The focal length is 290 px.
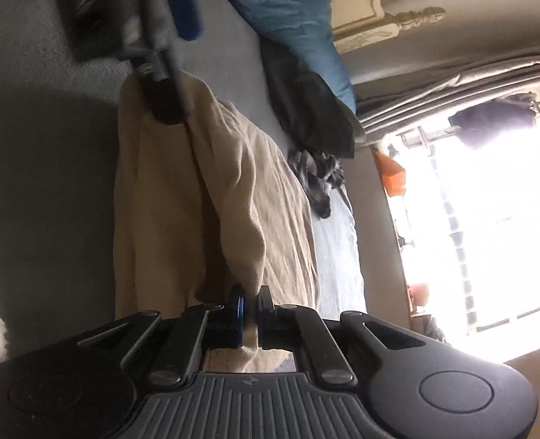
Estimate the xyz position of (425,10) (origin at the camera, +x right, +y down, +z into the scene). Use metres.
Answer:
(0.810, -1.051, 1.057)

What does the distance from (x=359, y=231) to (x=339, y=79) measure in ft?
3.06

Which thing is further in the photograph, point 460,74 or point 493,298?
point 493,298

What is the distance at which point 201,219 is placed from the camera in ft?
0.49

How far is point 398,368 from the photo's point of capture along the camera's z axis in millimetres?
58

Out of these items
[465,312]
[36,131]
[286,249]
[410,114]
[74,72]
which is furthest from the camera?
[465,312]

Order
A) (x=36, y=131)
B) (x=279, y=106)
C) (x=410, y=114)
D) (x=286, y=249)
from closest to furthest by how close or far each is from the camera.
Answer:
1. (x=36, y=131)
2. (x=286, y=249)
3. (x=279, y=106)
4. (x=410, y=114)

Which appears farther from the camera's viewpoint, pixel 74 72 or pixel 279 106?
pixel 279 106

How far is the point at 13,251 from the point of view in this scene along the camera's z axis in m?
0.10

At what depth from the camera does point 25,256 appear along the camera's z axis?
0.10 m

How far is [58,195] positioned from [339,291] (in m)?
0.55

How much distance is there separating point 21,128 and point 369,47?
1.67 m

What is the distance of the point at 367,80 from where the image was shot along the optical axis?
159.9 centimetres

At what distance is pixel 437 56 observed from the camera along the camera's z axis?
1418 mm

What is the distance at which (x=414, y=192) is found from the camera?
217.0 centimetres

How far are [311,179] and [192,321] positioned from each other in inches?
20.37

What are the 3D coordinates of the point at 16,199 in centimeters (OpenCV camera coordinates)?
(-12.6, -1.1, 10.7)

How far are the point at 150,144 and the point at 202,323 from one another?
0.11 m

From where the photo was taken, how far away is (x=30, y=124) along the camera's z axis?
0.390 ft

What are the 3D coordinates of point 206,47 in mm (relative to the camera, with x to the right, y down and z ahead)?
(-81, -227, 337)

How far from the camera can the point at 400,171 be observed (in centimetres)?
164.2

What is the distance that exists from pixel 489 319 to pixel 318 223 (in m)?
2.10

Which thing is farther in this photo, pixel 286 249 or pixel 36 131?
pixel 286 249
